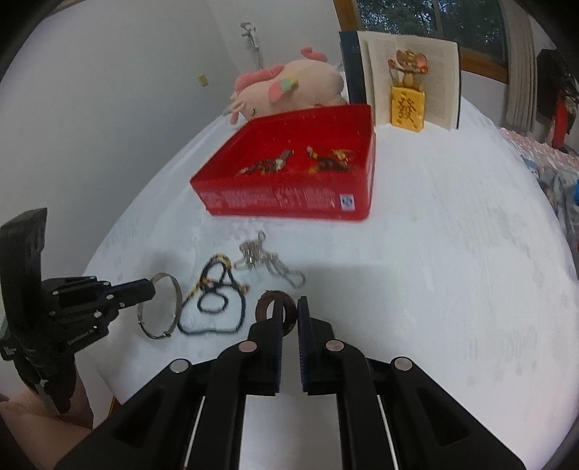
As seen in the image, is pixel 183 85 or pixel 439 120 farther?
pixel 183 85

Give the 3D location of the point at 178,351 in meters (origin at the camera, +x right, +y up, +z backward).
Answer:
(-0.124, -0.118, -0.206)

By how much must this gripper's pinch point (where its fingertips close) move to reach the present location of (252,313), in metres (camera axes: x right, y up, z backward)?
(-0.038, -0.031, -0.085)

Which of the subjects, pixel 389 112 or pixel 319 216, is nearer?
pixel 319 216

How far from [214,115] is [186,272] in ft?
5.281

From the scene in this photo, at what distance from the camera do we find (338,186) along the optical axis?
8.56 inches

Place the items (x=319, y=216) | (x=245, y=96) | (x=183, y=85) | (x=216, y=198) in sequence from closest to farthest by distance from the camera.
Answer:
(x=319, y=216) → (x=216, y=198) → (x=245, y=96) → (x=183, y=85)

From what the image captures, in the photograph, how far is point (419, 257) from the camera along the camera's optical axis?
197mm

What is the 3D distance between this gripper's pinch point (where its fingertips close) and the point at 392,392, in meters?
0.080

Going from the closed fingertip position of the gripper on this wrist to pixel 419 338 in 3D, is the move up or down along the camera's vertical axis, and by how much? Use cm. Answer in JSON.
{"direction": "down", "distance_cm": 4.1}

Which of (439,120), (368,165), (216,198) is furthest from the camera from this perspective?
(439,120)

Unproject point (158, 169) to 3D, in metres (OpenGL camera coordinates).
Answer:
(-0.804, 0.475, -1.133)

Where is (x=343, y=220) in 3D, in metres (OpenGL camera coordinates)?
(0.063, 0.030, -0.254)

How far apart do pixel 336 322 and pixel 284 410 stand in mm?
91

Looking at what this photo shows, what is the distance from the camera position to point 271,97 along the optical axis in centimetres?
42.7

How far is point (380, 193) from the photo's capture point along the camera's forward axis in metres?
0.268

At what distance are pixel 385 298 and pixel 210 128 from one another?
0.820 meters

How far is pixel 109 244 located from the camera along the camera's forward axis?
1.396ft

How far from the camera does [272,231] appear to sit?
278 mm

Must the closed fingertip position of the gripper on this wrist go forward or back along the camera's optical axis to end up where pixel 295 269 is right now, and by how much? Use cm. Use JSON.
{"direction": "forward", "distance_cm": 10.4}

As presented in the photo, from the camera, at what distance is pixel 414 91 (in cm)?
29.9

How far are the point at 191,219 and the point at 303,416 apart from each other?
331mm

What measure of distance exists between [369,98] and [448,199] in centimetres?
25.9

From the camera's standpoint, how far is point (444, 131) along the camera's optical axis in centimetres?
33.7

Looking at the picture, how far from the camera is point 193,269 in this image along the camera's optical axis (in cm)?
27.7

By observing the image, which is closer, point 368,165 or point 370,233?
point 368,165

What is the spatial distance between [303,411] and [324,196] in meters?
0.211
